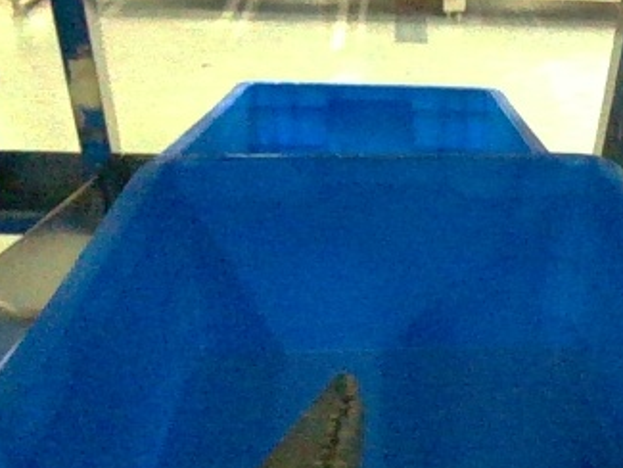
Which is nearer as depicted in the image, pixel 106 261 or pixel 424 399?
pixel 106 261

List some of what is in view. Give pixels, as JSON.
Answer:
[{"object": "blue box", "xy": [426, 280]}]

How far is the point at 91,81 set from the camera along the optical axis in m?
0.96

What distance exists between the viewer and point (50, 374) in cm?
33.5

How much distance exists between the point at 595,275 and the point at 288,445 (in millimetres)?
487

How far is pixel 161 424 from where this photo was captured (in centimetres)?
50.0

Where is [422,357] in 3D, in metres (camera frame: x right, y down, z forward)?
(0.085, 0.096, 0.587)

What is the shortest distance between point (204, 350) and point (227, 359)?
0.02 metres

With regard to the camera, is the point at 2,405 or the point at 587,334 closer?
the point at 2,405

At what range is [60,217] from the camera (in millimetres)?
889

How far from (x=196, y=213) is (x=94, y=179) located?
1.564ft

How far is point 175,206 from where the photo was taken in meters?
0.54

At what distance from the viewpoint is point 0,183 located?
1.06 meters

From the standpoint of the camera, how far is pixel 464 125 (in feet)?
3.15

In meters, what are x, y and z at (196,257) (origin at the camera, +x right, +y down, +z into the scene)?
(-0.079, 0.017, 0.553)

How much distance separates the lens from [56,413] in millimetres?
339

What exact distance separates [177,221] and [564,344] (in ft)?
1.00
